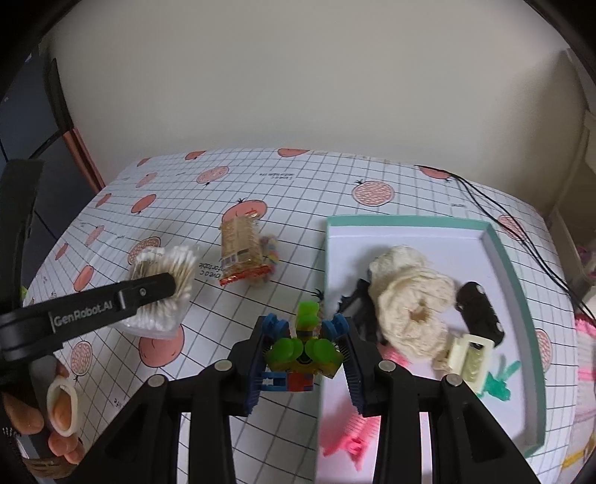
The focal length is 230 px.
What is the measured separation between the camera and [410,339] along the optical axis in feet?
0.506

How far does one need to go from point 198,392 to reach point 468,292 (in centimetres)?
23.7

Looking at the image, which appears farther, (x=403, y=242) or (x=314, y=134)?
(x=314, y=134)

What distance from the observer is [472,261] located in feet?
0.764

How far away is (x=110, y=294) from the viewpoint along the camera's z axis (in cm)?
8.2

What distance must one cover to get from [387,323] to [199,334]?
18.8cm

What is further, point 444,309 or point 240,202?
point 240,202

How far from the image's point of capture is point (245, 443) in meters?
0.150

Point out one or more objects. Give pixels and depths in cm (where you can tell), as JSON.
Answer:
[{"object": "pale clip", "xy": [468, 357], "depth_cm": 14.8}, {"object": "rainbow candy", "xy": [270, 251], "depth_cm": 24.7}, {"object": "black cable", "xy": [527, 242]}, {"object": "teal-rimmed tray", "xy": [501, 257]}, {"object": "pink comb", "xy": [350, 436], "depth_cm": 13.1}, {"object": "cream lace scrunchie", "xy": [410, 302]}]

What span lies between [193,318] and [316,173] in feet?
1.000

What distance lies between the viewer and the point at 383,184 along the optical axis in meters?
0.346

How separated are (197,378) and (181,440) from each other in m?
0.171

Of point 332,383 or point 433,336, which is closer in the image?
point 433,336

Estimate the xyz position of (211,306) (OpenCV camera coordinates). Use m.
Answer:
(-0.103, 0.050, 0.242)

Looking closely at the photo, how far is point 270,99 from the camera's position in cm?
40.5

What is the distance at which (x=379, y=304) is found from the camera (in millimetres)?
158

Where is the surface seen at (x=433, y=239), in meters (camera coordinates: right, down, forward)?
(0.170, -0.030, 0.260)

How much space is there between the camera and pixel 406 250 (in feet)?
0.655
